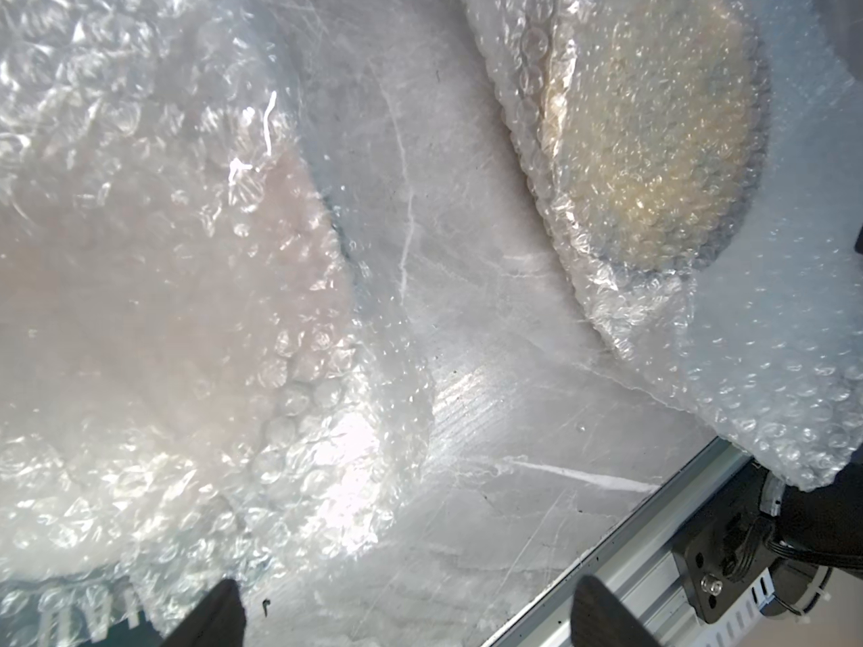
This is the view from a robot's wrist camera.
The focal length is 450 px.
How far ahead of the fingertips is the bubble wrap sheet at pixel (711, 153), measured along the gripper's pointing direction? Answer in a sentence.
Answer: To be level with the bubble wrap sheet at pixel (711, 153), the gripper must still advance 20.2cm.
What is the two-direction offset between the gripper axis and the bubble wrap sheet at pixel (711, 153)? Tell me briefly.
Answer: You'd move 16.4cm right and 6.4cm up.
